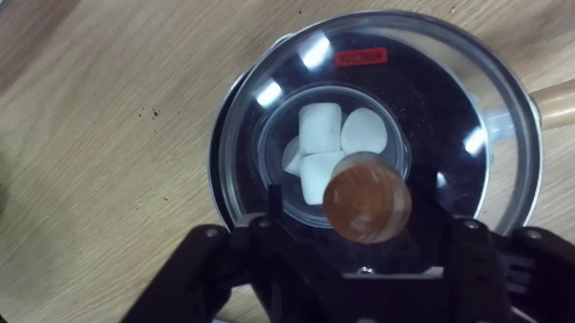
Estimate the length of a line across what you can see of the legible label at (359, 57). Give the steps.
True span ≈ 2.7 cm
Edges: (335, 59), (386, 55)
Span in the image = √((386 - 335)² + (59 - 55)²) = 51 px
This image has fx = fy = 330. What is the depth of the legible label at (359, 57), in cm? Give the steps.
Depth = focal length · true span / span in the image = 330 · 2.7 / 51 = 17.5 cm
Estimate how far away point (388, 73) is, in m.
0.178
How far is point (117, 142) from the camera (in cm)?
30.2
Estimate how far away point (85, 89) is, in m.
0.294
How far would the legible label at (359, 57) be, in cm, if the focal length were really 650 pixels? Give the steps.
Depth = focal length · true span / span in the image = 650 · 2.7 / 51 = 34.4 cm
